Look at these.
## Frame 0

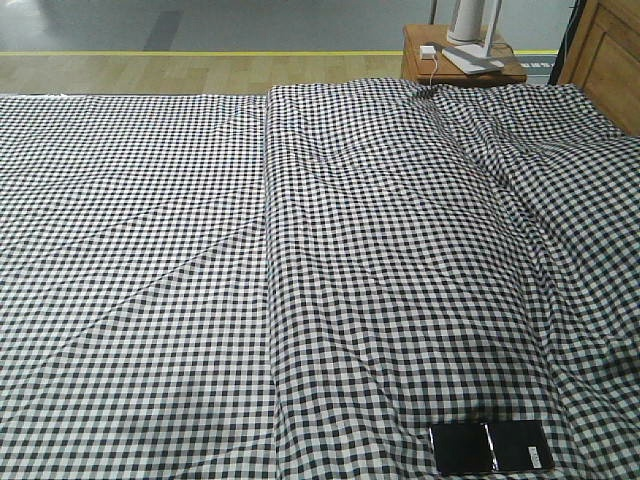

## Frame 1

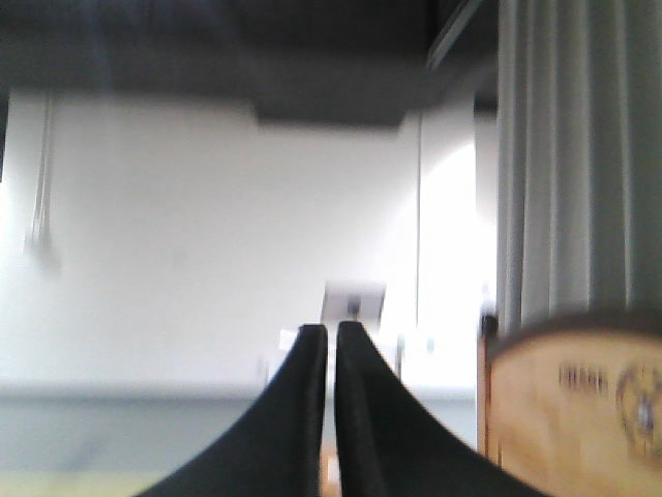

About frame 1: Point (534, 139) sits 4.7 feet from the camera.
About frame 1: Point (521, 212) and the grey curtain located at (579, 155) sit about 0.8 feet from each other.
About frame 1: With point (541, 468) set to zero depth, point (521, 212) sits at 1.1 feet.
